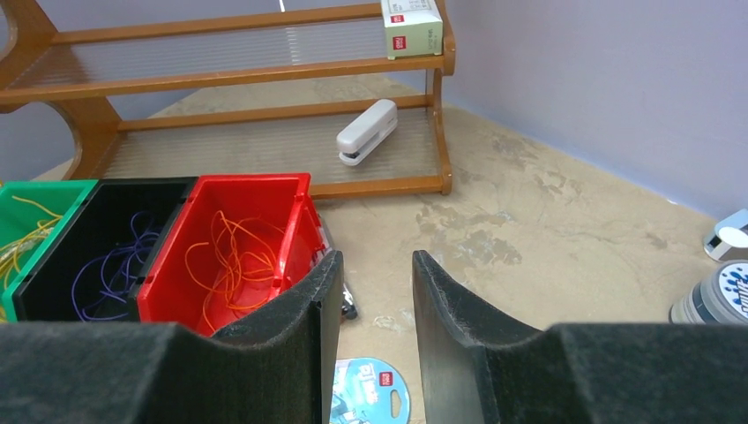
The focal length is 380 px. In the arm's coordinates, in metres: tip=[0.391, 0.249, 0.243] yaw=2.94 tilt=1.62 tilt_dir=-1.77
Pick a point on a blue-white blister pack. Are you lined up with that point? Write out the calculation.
Blue-white blister pack: pixel (367, 382)
Spot straight below the gripper: (401, 415)
Gap right in the image ≈ -0.029 m
Gap up in the image ≈ 0.029 m
Image right, in the arm's axes = (cos(yaw), sin(yaw)) = (cos(2.94), sin(2.94)) = (-0.980, 0.200)
Image up, in the arm's axes = (-sin(yaw), cos(yaw)) = (-0.200, -0.980)
Move = gap right × image right + gap up × image up = -0.029 × (-0.980, 0.200) + 0.029 × (-0.200, -0.980) = (0.023, -0.034) m
New position = tip + move = (0.391, 0.249) + (0.023, -0.034) = (0.414, 0.215) m
Distance to move = √(0.023² + (-0.034)²) = 0.041 m
Lined up (within 0.02 m)? 0.041 ≥ 0.02, so no
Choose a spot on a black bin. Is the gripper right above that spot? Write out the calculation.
Black bin: pixel (138, 202)
Spot straight below the gripper: (401, 415)
Gap right in the image ≈ -0.283 m
Gap up in the image ≈ 0.205 m
Image right, in the arm's axes = (cos(yaw), sin(yaw)) = (cos(2.94), sin(2.94)) = (-0.980, 0.200)
Image up, in the arm's axes = (-sin(yaw), cos(yaw)) = (-0.200, -0.980)
Move = gap right × image right + gap up × image up = -0.283 × (-0.980, 0.200) + 0.205 × (-0.200, -0.980) = (0.236, -0.258) m
New position = tip + move = (0.391, 0.249) + (0.236, -0.258) = (0.627, -0.009) m
Distance to move = √(0.236² + (-0.258)²) = 0.350 m
Lined up (within 0.02 m)? 0.350 ≥ 0.02, so no
